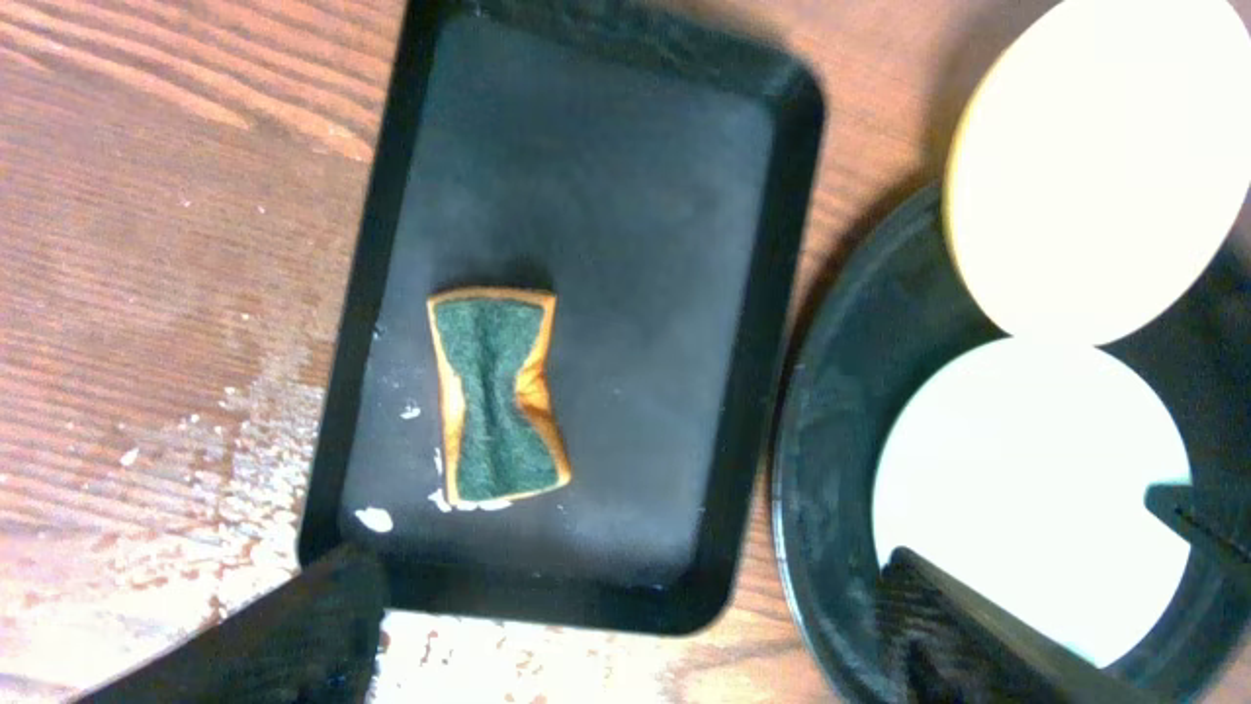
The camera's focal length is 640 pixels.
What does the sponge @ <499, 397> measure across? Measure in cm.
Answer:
4.7 centimetres
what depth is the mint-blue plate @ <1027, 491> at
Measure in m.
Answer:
0.369 metres
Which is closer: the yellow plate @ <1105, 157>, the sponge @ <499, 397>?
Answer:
the sponge
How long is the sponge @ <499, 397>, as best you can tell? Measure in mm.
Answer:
94 millimetres
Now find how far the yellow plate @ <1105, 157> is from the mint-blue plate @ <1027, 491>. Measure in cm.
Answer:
18.9 centimetres
